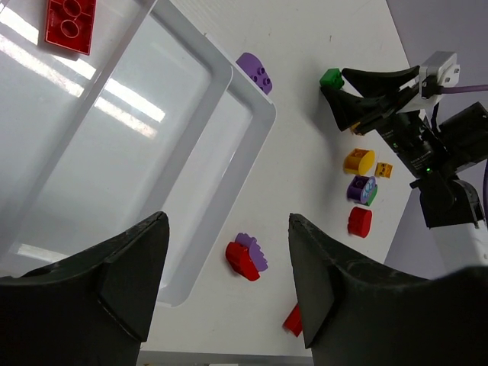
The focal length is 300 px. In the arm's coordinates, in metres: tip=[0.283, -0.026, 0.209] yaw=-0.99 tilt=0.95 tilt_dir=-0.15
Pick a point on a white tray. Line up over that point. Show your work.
White tray: pixel (229, 76)
Going straight down, the gripper lands at: (97, 169)
Offset right in the picture ≈ 0.135 m
Offset up in the picture ≈ 0.092 m
Picture right, in the arm's axes = (cos(yaw), sin(yaw)) = (cos(-0.99), sin(-0.99)) = (0.549, -0.836)
Picture up, in the arm's axes = (-sin(yaw), cos(yaw)) = (0.836, 0.549)
Move = offset right × picture right + offset up × picture up = 0.135 × (0.549, -0.836) + 0.092 × (0.836, 0.549) = (0.151, -0.062) m
Target = tip + move = (0.283, -0.026) + (0.151, -0.062) = (0.434, -0.088) m
Distance to move = √(0.151² + (-0.062)²) = 0.163 m
Lined up before moving (within 0.02 m)? 0.163 ≥ 0.02, so no
